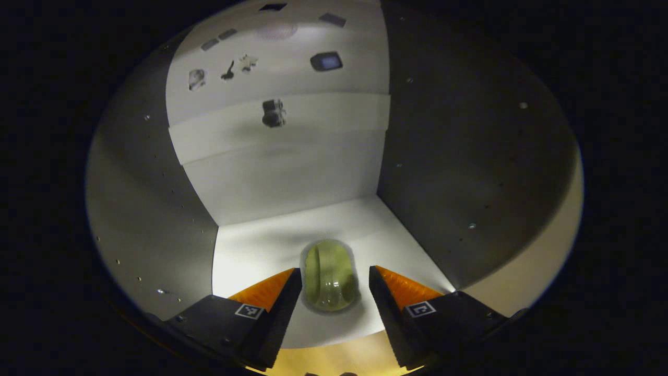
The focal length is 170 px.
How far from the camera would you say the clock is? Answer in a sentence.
I can't find the clock in this picture.
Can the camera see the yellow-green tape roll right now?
Yep.
